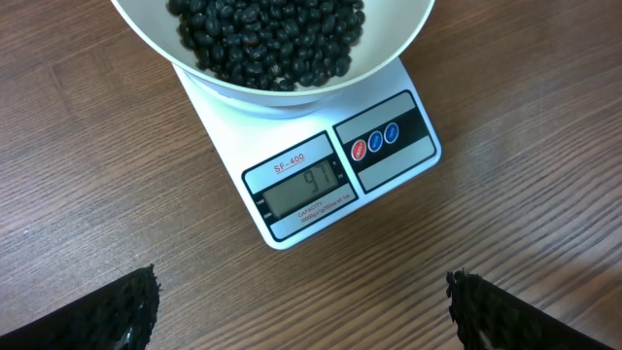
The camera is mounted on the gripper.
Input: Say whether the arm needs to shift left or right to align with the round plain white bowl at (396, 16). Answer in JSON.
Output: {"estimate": "right"}
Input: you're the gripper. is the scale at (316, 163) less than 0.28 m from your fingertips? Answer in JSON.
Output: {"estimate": true}
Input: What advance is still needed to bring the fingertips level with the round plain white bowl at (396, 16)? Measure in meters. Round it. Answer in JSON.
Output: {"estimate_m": 0.13}
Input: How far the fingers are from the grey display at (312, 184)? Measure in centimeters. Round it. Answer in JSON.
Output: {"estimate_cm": 13}
